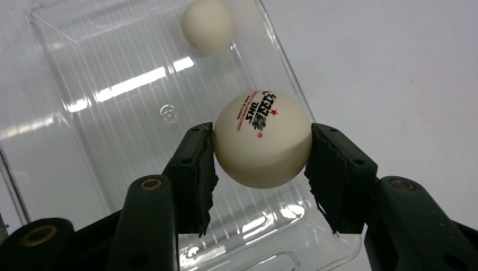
[request] Scanning the photo from top to bottom, which of the ping-pong ball at (263,131) or the white ball at (207,26) would you reach last? Return JSON.
[reply] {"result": "the ping-pong ball"}
[request] With equal real widths, which would appear wider in the image: the white ball at (207,26) or the ping-pong ball at (263,131)? Return JSON.
[reply] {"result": "the ping-pong ball"}
